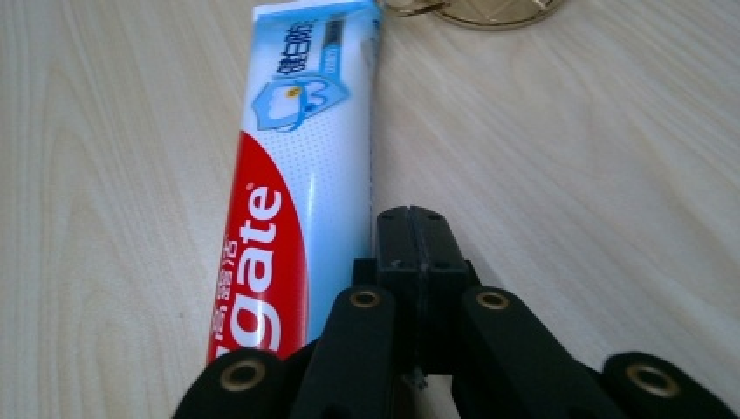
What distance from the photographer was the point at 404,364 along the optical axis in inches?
3.14

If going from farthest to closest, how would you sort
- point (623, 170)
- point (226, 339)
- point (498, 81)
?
point (498, 81) → point (623, 170) → point (226, 339)

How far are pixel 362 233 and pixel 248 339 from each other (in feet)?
0.131

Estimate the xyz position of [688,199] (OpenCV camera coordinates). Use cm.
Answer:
(10.1, -0.3, 11.9)

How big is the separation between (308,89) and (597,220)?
4.11 inches

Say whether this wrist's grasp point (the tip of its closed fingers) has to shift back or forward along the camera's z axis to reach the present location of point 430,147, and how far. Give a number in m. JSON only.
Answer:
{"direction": "forward", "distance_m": 0.025}

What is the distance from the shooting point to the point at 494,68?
0.149m

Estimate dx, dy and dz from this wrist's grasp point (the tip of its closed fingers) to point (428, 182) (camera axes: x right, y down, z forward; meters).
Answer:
(0.012, -0.018, 0.020)

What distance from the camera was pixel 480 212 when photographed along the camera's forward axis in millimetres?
125

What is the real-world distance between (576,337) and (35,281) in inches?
7.01

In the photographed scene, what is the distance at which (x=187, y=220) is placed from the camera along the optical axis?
136 millimetres

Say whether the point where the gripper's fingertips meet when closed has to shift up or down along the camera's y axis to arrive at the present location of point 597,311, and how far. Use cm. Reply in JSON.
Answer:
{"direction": "down", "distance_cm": 2.1}

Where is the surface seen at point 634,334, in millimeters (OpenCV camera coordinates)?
(74, 34, 105)

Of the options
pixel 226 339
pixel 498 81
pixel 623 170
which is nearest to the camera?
pixel 226 339

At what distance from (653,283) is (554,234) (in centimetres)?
3.0

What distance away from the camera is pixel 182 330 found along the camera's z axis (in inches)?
4.70

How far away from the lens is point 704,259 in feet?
0.364

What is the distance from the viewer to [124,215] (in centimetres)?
14.0

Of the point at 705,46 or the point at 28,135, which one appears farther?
the point at 28,135

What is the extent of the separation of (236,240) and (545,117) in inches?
4.51

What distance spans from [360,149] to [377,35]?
6.0cm

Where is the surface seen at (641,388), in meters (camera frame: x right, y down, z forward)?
(0.038, 0.025, 0.052)

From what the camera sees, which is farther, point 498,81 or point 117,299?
point 498,81

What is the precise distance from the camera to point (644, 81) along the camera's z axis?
0.457 feet

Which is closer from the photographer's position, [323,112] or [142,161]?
[323,112]

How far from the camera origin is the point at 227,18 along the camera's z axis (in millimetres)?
181

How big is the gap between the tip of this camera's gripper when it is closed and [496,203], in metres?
0.037
